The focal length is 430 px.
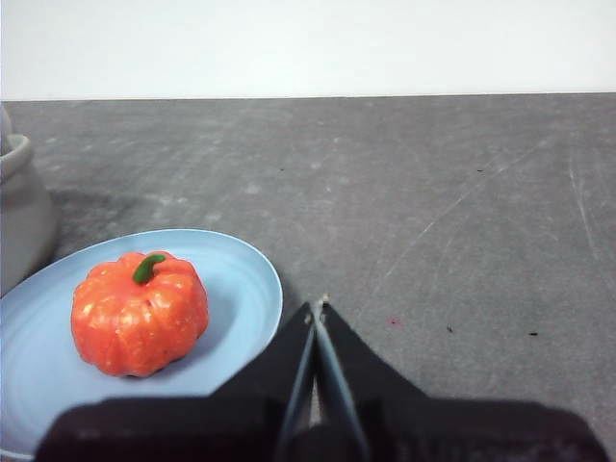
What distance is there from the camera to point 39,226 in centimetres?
33.5

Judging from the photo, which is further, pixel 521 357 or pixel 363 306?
pixel 363 306

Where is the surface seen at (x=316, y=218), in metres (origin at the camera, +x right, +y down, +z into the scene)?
(0.000, -0.011, 0.421)

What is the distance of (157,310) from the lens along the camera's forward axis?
248 mm

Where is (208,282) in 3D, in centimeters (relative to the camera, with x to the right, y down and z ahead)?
(-8.5, 4.2, 34.2)

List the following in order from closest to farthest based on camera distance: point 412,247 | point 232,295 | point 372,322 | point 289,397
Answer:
point 289,397 → point 372,322 → point 232,295 → point 412,247

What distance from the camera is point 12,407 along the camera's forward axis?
0.831ft

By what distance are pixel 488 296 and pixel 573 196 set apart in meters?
0.18

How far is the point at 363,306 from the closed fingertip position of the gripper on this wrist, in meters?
0.19

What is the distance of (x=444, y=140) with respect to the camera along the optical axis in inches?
22.12

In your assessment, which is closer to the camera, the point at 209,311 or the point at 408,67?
the point at 209,311

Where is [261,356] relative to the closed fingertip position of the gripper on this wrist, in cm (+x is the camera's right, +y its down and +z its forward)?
(-1.1, 0.1, -4.1)

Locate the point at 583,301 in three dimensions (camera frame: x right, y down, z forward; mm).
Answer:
(188, 51, 306)

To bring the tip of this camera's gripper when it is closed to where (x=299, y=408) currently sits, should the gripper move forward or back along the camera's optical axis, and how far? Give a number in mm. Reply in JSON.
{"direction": "back", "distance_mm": 40}

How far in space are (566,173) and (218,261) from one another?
37.3 centimetres

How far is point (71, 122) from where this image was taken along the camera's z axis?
2.306 ft

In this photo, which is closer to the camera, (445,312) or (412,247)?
(445,312)

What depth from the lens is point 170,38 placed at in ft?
2.43

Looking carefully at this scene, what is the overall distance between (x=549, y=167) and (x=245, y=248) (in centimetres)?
34.9

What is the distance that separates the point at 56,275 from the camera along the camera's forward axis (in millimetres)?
334

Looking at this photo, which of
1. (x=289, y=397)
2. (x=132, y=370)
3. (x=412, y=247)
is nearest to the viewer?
(x=289, y=397)

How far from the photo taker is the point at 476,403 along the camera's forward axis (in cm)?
5.7

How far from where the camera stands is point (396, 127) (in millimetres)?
613

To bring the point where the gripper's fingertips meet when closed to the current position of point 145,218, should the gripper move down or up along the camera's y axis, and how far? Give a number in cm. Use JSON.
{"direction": "up", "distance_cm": 3.7}

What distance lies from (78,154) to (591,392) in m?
0.62

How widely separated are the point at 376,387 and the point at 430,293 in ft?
0.83

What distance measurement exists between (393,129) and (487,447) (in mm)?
585
